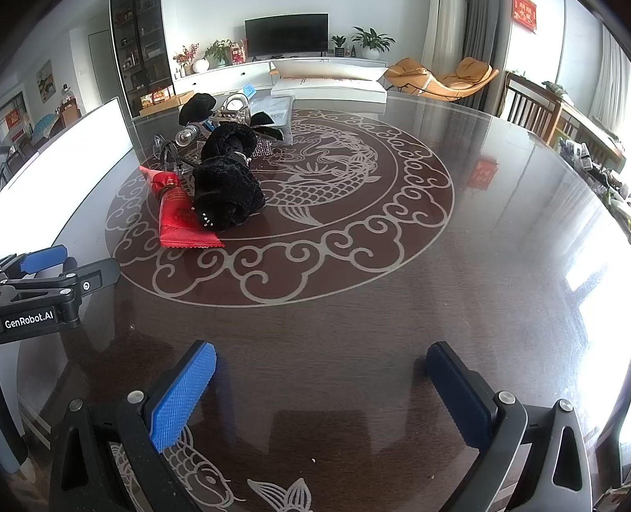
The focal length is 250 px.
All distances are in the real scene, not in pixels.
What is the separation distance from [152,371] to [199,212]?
102 mm

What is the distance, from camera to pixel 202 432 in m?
0.089

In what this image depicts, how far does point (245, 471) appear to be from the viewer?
78 mm

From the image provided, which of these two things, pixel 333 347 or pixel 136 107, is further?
pixel 136 107

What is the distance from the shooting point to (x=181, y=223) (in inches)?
5.85

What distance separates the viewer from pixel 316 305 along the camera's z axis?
13.5cm

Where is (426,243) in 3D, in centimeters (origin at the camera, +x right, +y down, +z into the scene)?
(7.8, -1.0, 16.4)

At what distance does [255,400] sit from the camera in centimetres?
10.2

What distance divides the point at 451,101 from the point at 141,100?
130.53 inches

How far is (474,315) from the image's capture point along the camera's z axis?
0.416 ft

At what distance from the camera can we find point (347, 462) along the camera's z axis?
8.2 cm

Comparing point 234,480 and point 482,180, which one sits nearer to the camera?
point 234,480

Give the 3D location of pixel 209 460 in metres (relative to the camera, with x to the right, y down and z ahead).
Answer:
(-0.050, 0.094, 0.080)

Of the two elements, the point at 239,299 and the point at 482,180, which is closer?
the point at 239,299

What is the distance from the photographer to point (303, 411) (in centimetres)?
9.9

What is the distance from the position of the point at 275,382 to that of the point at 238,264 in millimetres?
77

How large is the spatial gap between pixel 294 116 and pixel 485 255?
12.29 inches

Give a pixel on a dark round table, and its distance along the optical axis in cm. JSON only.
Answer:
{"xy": [457, 277], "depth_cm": 14.5}
